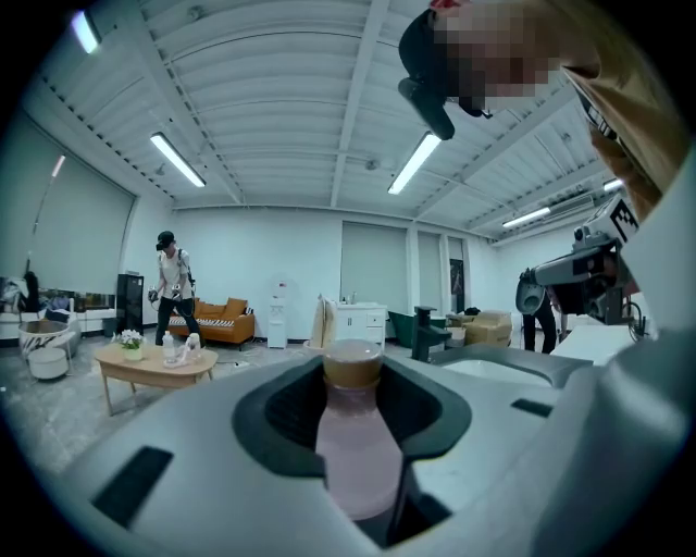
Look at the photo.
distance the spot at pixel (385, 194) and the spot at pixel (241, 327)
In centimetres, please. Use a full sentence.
As the crow flies, the spot at pixel (385, 194) to the spot at pixel (241, 327) is 339.1 cm.
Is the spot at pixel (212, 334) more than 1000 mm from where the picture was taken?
Yes
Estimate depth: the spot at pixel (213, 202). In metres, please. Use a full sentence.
The estimated depth of the spot at pixel (213, 202) from the camera is 2.607 m.
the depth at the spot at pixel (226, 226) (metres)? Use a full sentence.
From the lens, the spot at pixel (226, 226) is about 2.780 m away.
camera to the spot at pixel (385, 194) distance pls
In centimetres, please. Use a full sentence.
From the viewpoint of this photo, the spot at pixel (385, 194) is 282.2 cm away.
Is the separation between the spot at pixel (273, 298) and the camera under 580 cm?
Yes
